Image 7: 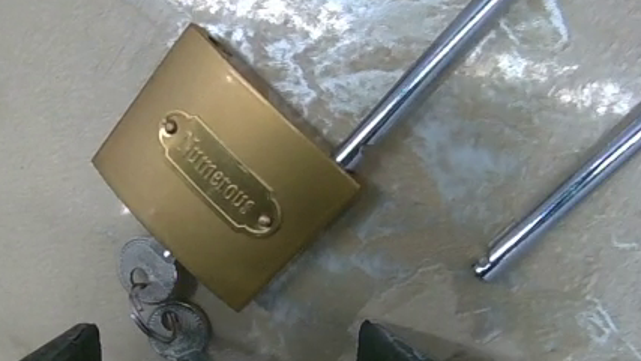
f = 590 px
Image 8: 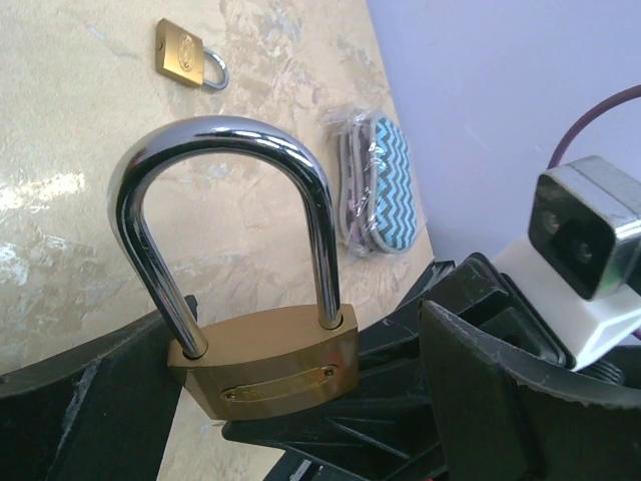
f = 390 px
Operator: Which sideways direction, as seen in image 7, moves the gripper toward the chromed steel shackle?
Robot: right
